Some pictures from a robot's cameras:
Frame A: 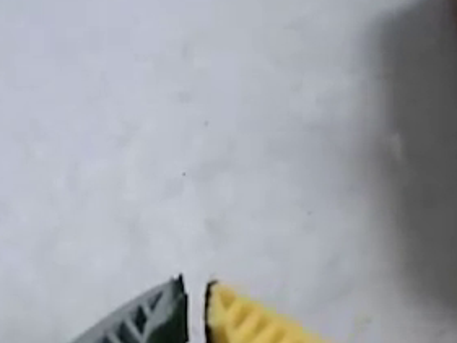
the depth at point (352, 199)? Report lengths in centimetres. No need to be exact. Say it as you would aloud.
Twenty-one centimetres

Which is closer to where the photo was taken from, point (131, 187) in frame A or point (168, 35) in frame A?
Point (131, 187) in frame A

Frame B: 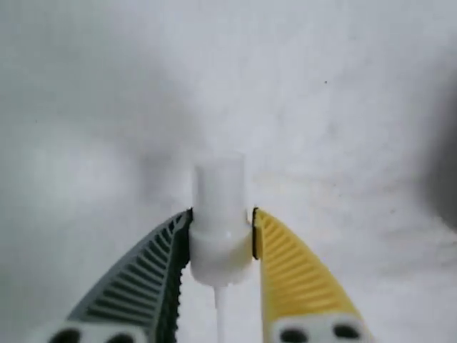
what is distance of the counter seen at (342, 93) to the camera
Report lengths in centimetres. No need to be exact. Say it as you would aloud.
Fourteen centimetres

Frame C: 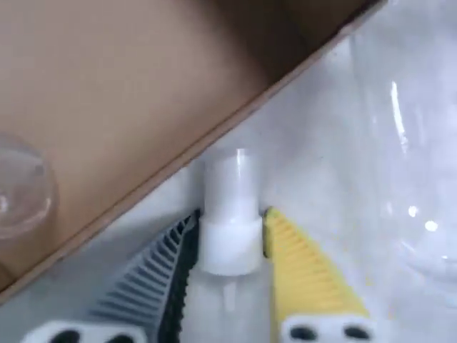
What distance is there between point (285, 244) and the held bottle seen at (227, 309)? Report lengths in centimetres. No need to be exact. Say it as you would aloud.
Four centimetres

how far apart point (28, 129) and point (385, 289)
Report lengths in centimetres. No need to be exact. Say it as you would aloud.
Sixteen centimetres

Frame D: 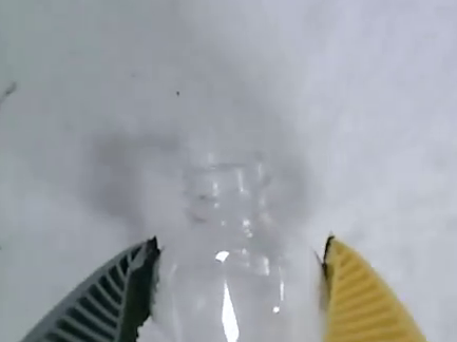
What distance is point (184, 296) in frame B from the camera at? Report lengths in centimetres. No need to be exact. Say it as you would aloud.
Eighteen centimetres

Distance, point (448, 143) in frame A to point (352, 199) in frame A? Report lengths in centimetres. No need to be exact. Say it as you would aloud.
Four centimetres

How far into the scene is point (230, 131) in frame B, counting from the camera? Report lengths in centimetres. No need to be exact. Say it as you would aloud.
Fifteen centimetres

